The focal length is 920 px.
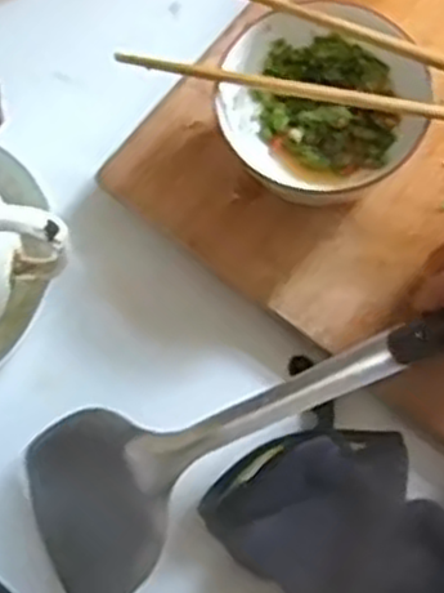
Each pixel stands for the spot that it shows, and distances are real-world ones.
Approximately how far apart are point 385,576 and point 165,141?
27.0cm

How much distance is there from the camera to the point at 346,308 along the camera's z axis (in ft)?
1.68

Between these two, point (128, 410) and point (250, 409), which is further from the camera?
point (128, 410)

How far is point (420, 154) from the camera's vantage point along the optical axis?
1.758 feet

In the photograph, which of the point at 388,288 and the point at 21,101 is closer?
the point at 388,288

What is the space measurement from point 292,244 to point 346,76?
0.338ft

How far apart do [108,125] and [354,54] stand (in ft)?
0.55

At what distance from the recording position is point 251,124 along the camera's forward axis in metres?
0.53

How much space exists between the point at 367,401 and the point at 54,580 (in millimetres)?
191

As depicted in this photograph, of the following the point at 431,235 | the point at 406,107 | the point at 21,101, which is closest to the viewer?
the point at 406,107

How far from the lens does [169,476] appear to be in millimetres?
464

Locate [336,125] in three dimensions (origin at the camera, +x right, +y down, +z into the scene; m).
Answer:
(0.066, -0.099, 0.524)

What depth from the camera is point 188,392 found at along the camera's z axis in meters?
0.53

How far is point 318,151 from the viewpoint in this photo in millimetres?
525

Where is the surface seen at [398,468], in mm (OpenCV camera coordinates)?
(91, 87, 479)

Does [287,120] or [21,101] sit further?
[21,101]

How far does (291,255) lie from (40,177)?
0.568 ft

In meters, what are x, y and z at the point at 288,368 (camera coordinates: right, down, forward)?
(0.038, 0.040, 0.527)

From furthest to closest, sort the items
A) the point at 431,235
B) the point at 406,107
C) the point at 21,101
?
the point at 21,101 > the point at 431,235 > the point at 406,107

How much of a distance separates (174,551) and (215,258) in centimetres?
15.8

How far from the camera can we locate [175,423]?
0.53m

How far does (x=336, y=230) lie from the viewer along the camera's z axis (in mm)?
529

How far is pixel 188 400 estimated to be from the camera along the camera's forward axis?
52.7cm
